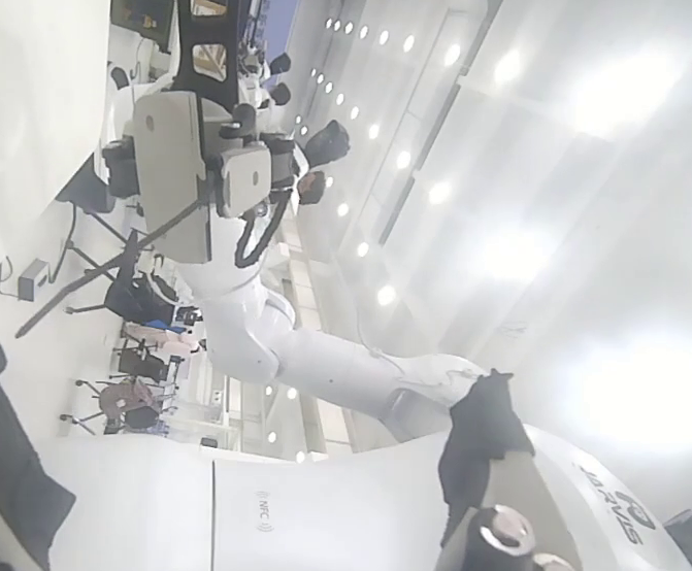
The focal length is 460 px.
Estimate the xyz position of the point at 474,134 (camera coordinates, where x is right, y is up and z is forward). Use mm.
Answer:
(1325, 1616, 6099)

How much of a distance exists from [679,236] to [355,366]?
4875mm

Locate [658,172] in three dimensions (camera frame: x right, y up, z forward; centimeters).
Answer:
(256.1, 86.8, 492.3)

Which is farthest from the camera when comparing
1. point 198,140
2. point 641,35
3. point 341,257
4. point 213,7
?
point 341,257

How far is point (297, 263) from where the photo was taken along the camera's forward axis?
6518mm

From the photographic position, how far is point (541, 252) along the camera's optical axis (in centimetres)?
534.3

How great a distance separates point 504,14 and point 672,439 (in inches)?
183.50

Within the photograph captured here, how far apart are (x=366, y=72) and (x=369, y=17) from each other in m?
0.706

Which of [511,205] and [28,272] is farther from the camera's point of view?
[511,205]

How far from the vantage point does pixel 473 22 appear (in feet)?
20.948

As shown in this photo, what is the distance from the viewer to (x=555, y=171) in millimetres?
5438

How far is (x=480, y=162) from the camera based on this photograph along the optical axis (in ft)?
19.669

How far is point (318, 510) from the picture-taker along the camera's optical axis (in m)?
0.363

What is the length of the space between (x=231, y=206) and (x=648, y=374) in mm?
5121

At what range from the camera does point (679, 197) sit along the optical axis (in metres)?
4.775

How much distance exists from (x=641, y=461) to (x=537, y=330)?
144.3 cm

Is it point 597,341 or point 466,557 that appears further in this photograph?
point 597,341

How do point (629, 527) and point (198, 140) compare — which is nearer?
point (198, 140)

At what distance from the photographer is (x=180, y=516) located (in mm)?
309

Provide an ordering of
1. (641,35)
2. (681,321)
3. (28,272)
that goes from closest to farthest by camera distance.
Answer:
(28,272) < (681,321) < (641,35)

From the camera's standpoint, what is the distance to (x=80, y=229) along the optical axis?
2957 mm

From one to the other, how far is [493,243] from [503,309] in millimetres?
751

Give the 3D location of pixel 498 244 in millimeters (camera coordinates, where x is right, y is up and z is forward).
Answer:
(1535, 352, 5640)
